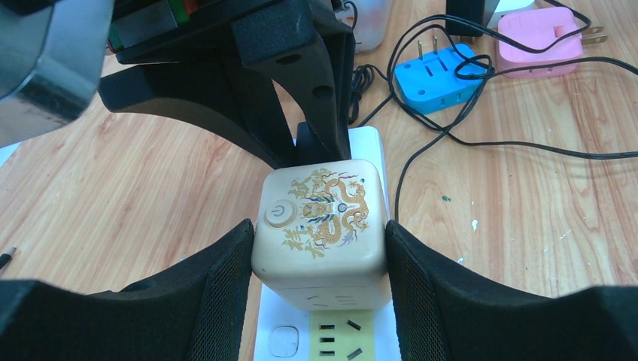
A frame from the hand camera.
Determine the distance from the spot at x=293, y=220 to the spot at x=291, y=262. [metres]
0.019
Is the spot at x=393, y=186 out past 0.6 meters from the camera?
Nope.
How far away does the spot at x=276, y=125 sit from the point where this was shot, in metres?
0.172
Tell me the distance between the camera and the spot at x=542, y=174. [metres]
0.212
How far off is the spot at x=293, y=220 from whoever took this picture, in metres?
0.139
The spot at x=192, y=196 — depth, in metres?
0.295
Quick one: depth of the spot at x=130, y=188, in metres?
0.326
